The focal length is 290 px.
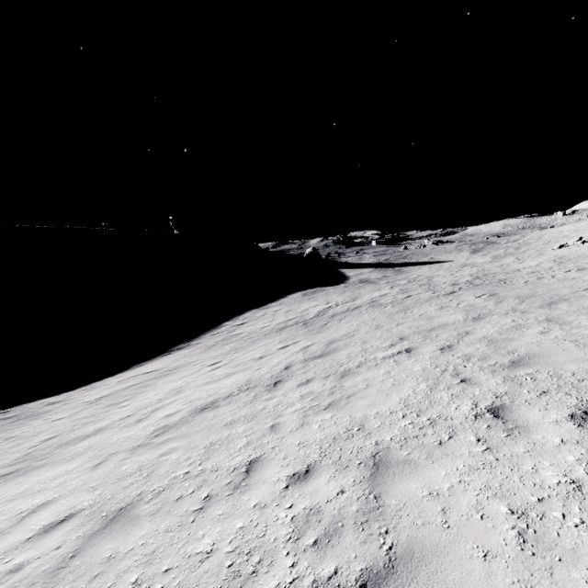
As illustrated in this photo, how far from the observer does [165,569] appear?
3395mm

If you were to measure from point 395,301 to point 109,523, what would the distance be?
16.6 meters

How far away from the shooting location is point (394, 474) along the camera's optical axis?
13.1 feet

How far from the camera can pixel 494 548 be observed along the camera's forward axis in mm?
2713

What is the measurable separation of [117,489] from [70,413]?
7975 millimetres

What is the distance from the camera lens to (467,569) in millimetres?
2592

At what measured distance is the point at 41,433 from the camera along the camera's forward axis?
9867 millimetres

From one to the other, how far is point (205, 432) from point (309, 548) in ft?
14.8

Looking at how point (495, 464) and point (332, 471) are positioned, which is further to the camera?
point (332, 471)

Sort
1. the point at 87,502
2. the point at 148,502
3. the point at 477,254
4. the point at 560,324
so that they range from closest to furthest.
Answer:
1. the point at 148,502
2. the point at 87,502
3. the point at 560,324
4. the point at 477,254

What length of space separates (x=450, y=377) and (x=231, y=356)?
10600 mm

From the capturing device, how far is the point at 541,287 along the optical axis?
525 inches

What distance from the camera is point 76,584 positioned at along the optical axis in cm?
348

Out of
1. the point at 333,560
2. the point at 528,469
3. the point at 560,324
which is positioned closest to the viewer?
the point at 333,560

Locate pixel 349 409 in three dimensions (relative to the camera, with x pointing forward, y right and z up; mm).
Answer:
(6285, 1188, -2465)

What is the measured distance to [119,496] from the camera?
5168 millimetres

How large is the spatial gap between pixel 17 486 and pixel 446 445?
9058 millimetres

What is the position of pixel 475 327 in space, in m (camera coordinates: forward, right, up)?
(9.63, 5.95, -1.10)

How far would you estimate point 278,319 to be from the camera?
21734 mm

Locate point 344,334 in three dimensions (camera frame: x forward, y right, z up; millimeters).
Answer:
(13016, 2257, -1810)

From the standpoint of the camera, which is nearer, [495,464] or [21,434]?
[495,464]

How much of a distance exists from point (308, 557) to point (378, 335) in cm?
893

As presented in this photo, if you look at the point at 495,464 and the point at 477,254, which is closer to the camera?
the point at 495,464
